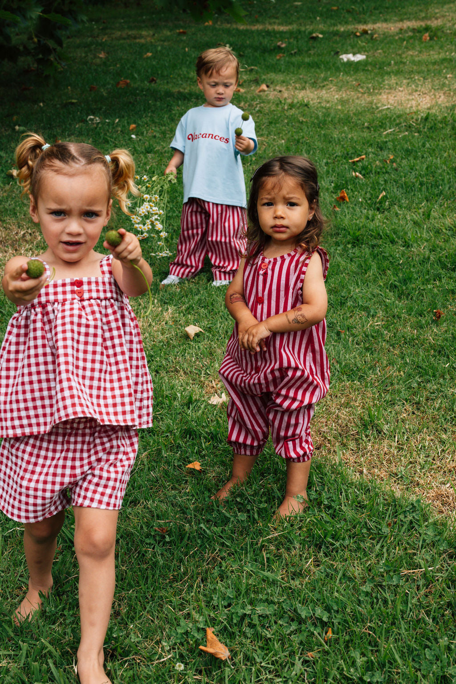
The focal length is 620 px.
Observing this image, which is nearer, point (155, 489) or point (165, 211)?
point (155, 489)

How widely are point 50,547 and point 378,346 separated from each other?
224 cm

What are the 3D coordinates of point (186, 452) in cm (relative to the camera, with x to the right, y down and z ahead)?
(-20, 53, 297)

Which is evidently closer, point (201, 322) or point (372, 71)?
point (201, 322)

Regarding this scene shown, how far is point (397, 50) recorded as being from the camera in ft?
35.7

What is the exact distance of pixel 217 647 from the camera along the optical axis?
202 cm

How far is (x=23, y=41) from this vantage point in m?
12.8

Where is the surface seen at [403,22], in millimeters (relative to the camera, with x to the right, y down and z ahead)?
(3725, -6788, 13141)

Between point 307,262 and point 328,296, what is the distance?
1969 mm

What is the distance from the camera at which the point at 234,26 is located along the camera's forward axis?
14422mm

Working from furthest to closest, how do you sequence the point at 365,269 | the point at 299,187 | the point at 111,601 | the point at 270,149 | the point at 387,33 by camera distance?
the point at 387,33
the point at 270,149
the point at 365,269
the point at 299,187
the point at 111,601

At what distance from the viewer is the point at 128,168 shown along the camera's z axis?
85.3 inches

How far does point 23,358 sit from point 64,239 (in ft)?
1.30

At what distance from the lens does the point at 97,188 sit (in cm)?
195

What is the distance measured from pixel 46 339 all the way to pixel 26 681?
3.53 feet

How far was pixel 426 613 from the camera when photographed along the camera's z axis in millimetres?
2104

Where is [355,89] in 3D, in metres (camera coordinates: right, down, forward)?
(1.84, -3.63, 8.90)

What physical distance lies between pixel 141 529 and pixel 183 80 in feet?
28.8

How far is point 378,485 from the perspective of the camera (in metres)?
2.67

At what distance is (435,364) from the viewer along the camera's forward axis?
343 centimetres

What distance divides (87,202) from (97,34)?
14.2 metres

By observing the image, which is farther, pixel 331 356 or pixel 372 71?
pixel 372 71

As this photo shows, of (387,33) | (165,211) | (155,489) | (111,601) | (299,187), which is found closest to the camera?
(111,601)
